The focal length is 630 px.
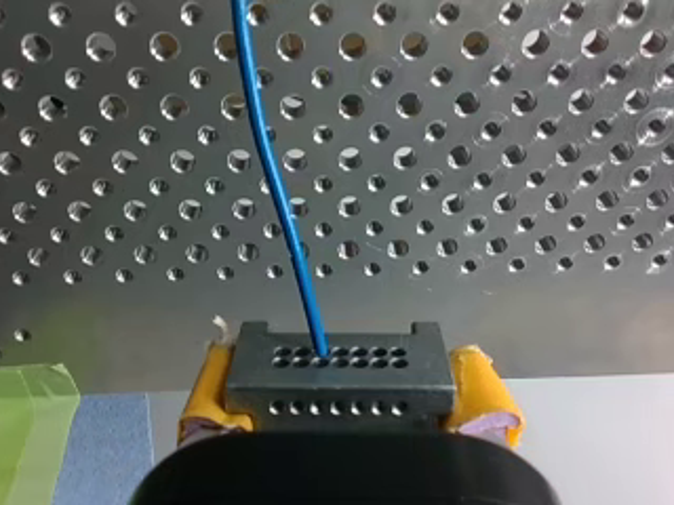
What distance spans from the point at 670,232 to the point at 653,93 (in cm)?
6.4

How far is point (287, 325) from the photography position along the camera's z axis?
27.6cm

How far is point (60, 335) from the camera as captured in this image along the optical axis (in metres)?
0.27

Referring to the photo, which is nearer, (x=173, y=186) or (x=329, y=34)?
(x=329, y=34)

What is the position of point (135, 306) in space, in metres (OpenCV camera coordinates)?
(-0.084, 0.022, 0.265)

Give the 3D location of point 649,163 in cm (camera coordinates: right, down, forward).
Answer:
(11.8, -3.4, 24.0)

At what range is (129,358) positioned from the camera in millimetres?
282

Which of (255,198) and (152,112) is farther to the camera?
(255,198)

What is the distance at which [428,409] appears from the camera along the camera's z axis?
116 mm

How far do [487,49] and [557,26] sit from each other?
0.02 m

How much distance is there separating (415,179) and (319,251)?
1.90 inches

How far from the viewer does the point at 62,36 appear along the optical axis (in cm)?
20.2

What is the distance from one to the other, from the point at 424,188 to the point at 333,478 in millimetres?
173

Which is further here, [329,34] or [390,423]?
[329,34]

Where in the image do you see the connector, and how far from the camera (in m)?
(335, 371), 0.116 m

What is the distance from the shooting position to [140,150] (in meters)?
0.23

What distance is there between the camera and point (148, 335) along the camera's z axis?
0.901ft

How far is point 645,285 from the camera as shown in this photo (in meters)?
0.28
